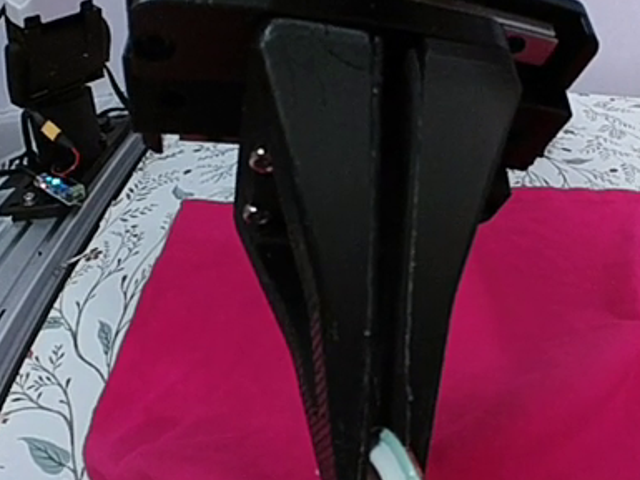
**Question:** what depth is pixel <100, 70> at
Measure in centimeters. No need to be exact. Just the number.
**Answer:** 45

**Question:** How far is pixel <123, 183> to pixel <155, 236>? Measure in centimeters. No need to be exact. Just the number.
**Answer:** 11

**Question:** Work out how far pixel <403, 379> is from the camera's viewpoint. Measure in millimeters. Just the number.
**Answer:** 86

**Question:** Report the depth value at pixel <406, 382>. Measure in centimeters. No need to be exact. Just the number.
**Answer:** 9

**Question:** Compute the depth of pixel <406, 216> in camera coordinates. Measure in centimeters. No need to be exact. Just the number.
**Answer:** 9

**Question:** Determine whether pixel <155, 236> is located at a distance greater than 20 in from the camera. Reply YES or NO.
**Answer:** NO

